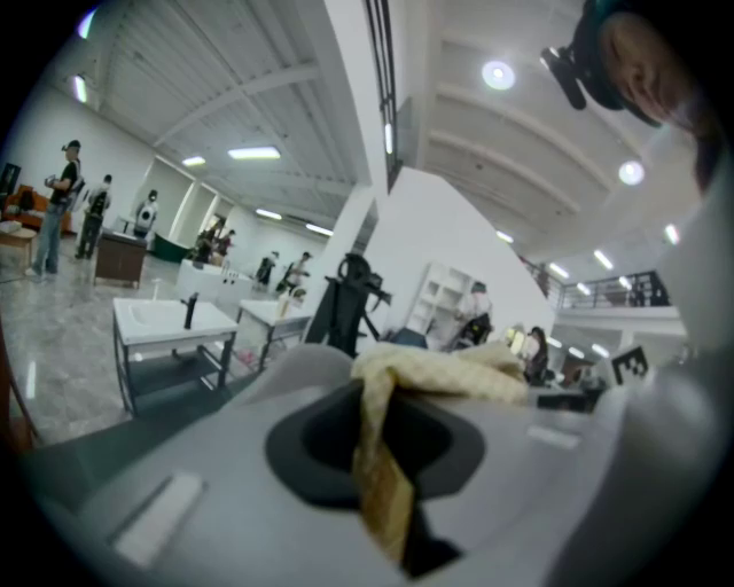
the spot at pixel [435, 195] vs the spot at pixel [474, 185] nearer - the spot at pixel [435, 195]
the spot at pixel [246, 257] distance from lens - 5.2 meters
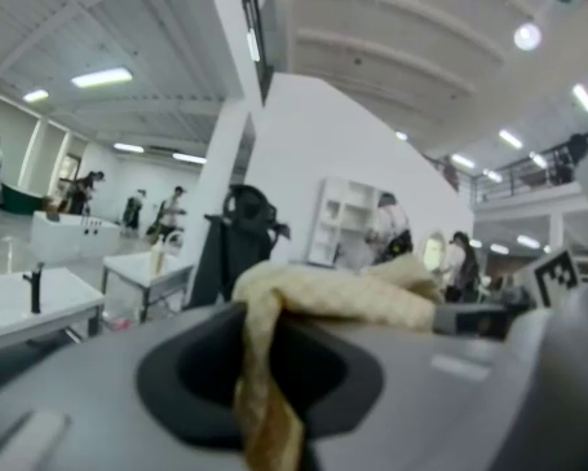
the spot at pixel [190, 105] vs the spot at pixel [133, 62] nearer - the spot at pixel [133, 62]
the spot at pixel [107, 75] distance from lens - 1.1 meters
